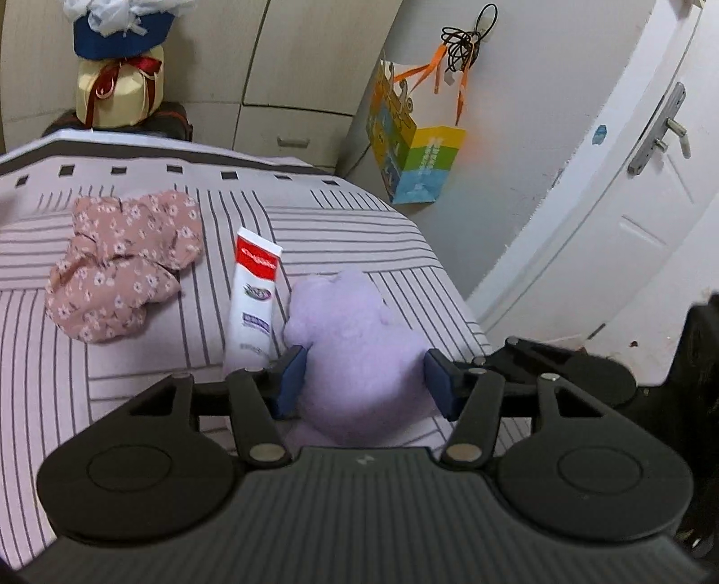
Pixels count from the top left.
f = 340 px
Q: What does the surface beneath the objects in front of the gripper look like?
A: The objects rest on a flat, light-coloured surface patterned with dark stripes.
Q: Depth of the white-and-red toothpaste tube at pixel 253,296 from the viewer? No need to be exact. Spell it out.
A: eighteen centimetres
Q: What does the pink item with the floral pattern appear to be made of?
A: It appears to be made of soft fabric.
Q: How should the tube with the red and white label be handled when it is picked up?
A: It should be gripped gently, as squeezing it too firmly could force out its contents or deform it.
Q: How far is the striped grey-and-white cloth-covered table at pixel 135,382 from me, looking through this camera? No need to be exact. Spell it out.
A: thirteen centimetres
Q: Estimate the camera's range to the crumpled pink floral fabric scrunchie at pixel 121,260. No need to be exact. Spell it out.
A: twelve centimetres
